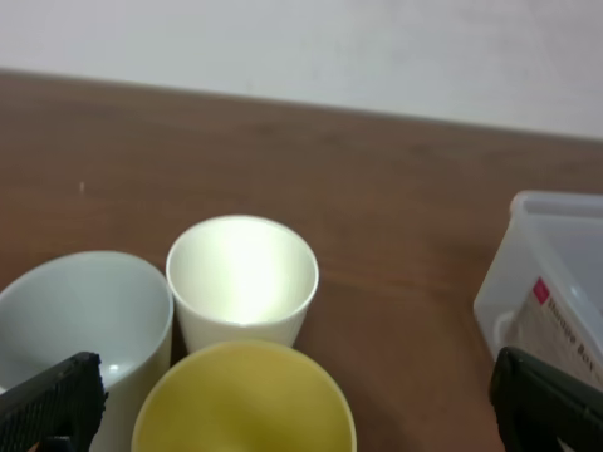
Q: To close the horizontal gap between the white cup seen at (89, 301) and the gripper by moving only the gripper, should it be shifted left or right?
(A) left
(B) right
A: A
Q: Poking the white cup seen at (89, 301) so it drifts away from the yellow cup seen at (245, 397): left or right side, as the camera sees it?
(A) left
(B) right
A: B
